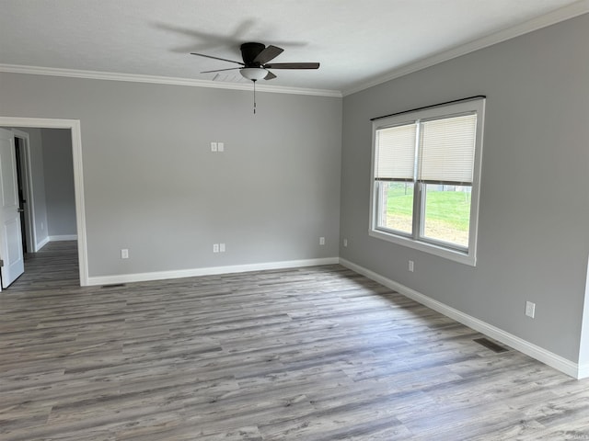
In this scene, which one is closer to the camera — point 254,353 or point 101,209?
point 254,353

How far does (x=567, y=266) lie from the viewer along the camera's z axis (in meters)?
2.84

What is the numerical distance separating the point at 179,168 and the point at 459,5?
386cm

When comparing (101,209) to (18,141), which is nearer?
(101,209)

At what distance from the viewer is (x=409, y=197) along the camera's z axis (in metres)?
4.59

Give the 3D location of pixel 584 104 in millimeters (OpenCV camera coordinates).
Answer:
(2083, -835, 2691)

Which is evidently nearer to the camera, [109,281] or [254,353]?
[254,353]

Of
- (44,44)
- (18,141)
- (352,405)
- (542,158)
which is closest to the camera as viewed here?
(352,405)

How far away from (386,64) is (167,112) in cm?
293

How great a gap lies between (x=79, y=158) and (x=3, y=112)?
94 centimetres

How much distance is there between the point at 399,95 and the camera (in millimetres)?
4621

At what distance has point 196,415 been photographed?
2363 millimetres

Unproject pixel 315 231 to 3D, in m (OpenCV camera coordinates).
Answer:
(0.34, 0.17, 6.12)

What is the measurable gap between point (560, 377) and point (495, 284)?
873mm

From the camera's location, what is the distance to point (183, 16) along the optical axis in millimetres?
2973

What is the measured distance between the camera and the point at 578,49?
272 cm

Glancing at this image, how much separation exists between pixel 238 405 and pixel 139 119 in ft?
13.1

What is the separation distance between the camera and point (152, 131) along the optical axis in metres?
5.07

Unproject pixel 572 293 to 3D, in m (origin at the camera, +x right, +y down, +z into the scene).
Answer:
(2.09, 0.55, 2.82)

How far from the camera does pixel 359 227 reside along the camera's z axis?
5.68 meters

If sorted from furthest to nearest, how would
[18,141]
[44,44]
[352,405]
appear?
[18,141]
[44,44]
[352,405]

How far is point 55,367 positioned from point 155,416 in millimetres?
1161

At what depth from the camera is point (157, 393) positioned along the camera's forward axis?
8.54ft
